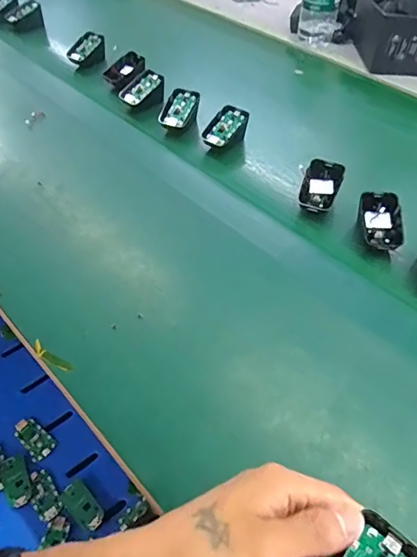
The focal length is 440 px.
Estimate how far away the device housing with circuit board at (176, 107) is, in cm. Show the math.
Endpoints: (190, 90), (168, 129)
Actual span ≈ 6.6 cm
Span in pixels = √((190 - 168)² + (129 - 90)²) = 45 px
Distance from the camera = focal length · actual span / span in pixels = 440 · 6.6 / 45 = 64.5 cm
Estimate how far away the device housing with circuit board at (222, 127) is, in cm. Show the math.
Endpoints: (202, 132), (245, 132)
Actual span ≈ 6.1 cm
Span in pixels = 245 - 202 = 43 px
Distance from the camera = focal length · actual span / span in pixels = 440 · 6.1 / 43 = 62.4 cm
